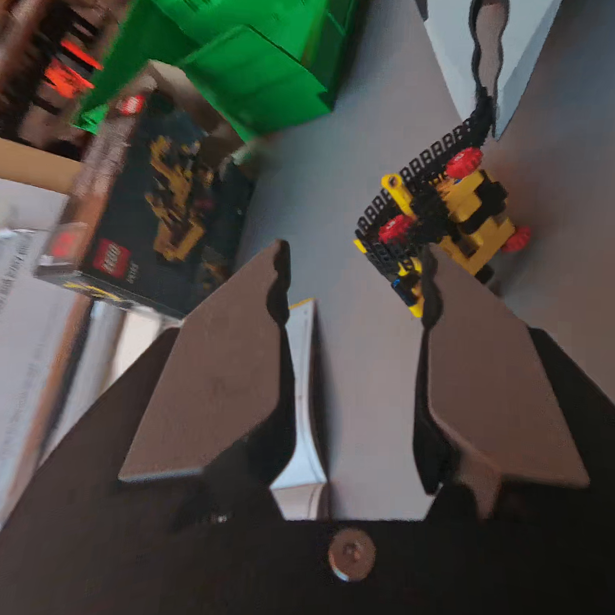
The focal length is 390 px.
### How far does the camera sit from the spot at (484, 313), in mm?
92mm

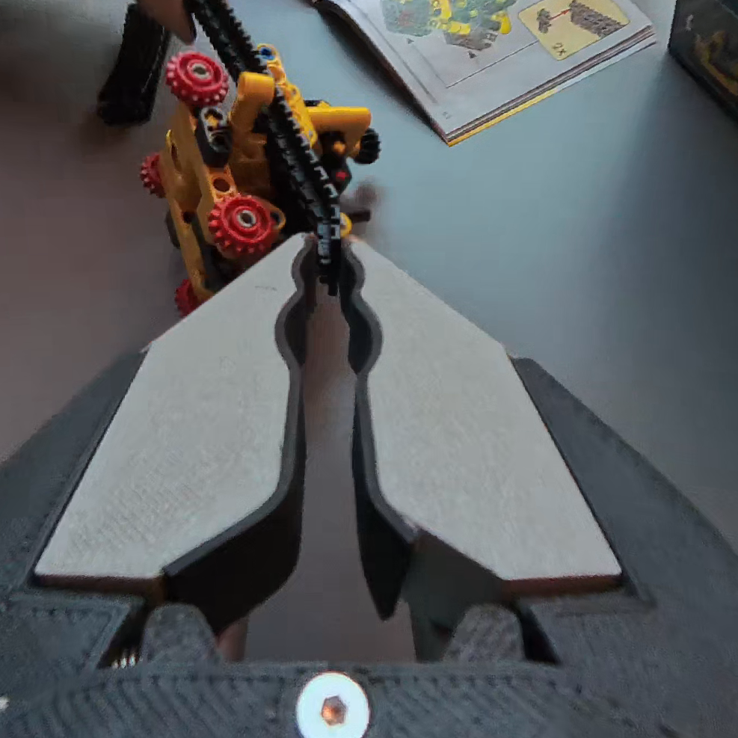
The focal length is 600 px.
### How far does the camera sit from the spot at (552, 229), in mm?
208mm

